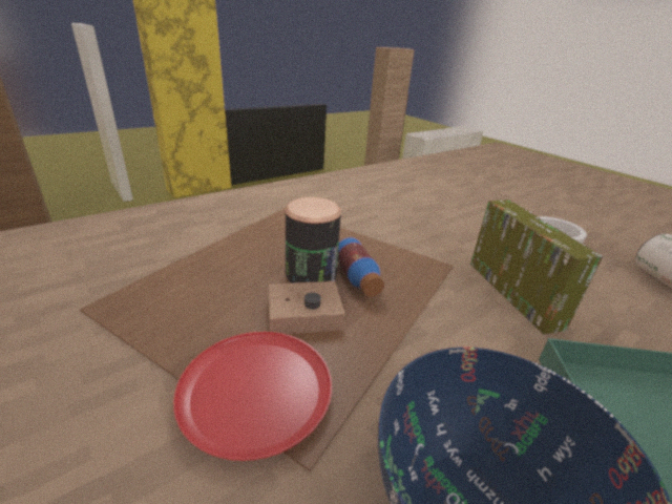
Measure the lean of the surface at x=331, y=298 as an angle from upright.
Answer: ~90 deg.
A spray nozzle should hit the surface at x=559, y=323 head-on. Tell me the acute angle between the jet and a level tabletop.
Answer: ~0 deg.
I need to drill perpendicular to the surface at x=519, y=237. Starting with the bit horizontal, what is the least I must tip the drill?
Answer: ~0 deg.
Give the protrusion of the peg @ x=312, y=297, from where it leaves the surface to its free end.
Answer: ~1.0 cm.
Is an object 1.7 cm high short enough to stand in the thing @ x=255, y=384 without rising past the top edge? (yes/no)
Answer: No.
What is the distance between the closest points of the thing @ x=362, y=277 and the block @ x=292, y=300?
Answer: ~2.5 cm.
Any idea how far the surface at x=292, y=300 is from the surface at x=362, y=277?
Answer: ~10.1 cm.
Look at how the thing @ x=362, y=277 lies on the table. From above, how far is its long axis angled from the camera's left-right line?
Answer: ~71 deg.
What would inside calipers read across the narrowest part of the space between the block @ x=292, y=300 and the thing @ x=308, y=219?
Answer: ~1.2 cm.
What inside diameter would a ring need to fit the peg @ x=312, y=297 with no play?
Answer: ~2.0 cm.
